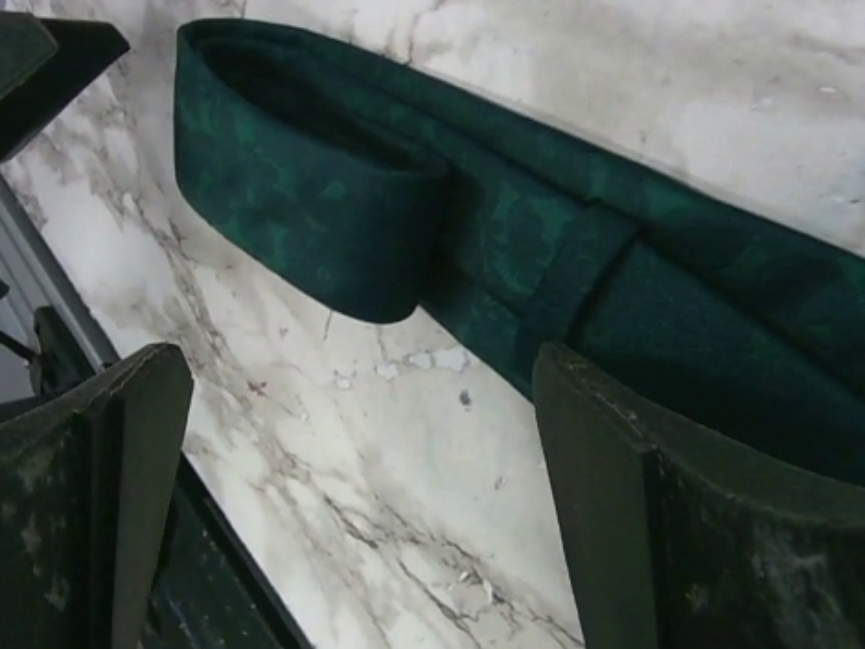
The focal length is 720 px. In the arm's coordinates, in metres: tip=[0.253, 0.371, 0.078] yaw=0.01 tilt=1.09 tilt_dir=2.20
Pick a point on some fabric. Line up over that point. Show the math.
Fabric: at (389, 190)
Going straight down, the gripper lands at: (512, 334)
Gap right in the image ≈ -0.019 m
Gap up in the image ≈ 0.036 m
Image right, in the arm's axes = (cos(yaw), sin(yaw)) = (cos(0.01), sin(0.01)) = (1.000, 0.010)
Image up, in the arm's axes = (-sin(yaw), cos(yaw)) = (-0.010, 1.000)
Move = gap right · image right + gap up · image up = -0.019 · (1.000, 0.010) + 0.036 · (-0.010, 1.000) = (-0.019, 0.036) m
Goal = tip + move = (0.253, 0.371) + (-0.019, 0.036) = (0.234, 0.407) m
Length of the move = √((-0.019)² + 0.036²) = 0.041 m
Already lined up (within 0.02 m)? 0.041 ≥ 0.02, so no
